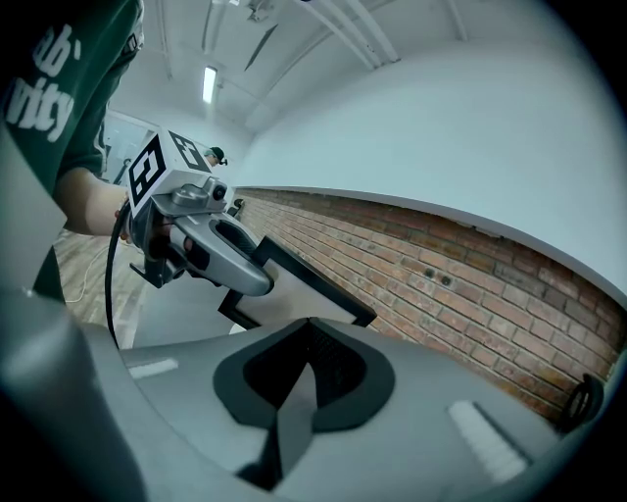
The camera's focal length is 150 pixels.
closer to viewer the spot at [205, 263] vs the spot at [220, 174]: The spot at [205, 263]
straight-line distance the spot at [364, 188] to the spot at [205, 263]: 28.1 in
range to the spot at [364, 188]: 26.1 in
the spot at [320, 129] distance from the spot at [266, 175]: 34.4 in
